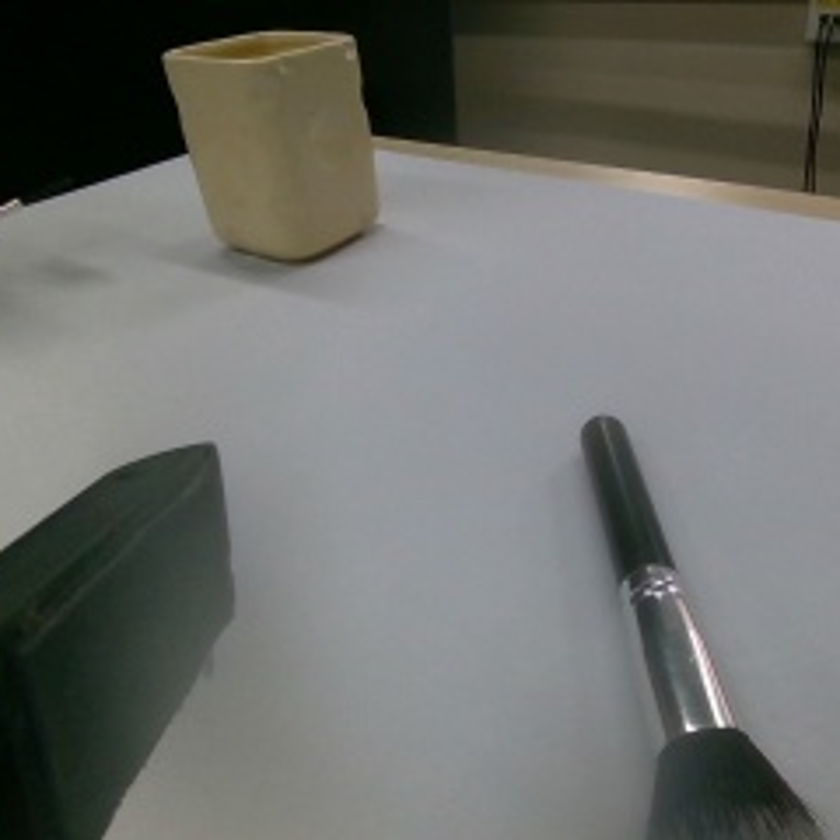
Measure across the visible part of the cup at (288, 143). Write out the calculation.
Physical size ~ 9.7 cm
Edge pixels: (193, 162), (368, 129)
Apparent size = sqrt((368 - 193)**2 + (162 - 129)**2) = 178 px
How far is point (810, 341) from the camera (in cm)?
32.6
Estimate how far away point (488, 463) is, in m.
0.27
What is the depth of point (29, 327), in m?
0.38
